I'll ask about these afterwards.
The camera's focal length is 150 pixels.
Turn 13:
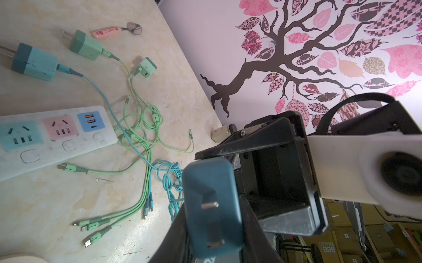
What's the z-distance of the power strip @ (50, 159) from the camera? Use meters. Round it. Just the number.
0.22

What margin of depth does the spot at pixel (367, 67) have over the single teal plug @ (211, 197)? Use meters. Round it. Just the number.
0.48

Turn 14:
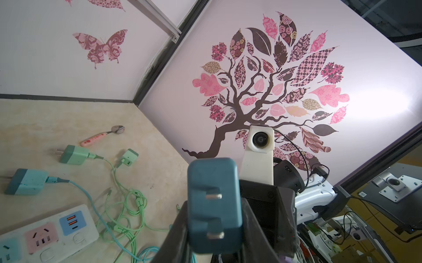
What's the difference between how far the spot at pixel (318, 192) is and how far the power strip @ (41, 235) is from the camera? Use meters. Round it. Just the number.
0.12

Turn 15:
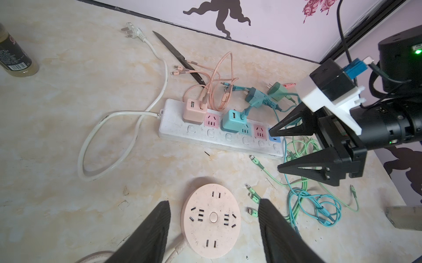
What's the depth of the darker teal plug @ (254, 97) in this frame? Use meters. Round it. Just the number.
0.42

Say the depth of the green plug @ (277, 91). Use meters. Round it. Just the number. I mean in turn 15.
0.46

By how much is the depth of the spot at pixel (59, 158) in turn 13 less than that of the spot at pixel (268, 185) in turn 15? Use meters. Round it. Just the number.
0.12

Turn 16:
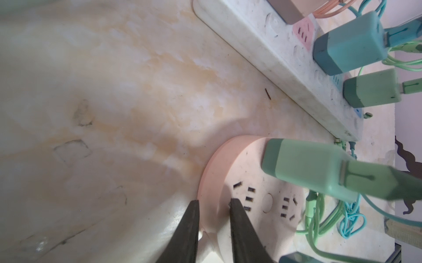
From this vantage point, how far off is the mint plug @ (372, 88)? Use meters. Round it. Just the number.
0.17

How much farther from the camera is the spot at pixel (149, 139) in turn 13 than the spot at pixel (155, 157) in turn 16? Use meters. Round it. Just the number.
0.29

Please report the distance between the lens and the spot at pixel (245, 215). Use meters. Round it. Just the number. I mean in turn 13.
0.08

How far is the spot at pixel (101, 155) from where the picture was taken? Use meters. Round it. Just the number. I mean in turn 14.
0.46

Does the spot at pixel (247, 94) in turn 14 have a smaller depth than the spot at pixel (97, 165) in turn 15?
no

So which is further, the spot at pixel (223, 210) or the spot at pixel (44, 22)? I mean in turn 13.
spot at pixel (44, 22)

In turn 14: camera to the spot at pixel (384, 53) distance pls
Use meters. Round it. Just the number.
0.60

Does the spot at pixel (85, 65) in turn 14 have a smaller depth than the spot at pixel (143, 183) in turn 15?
no

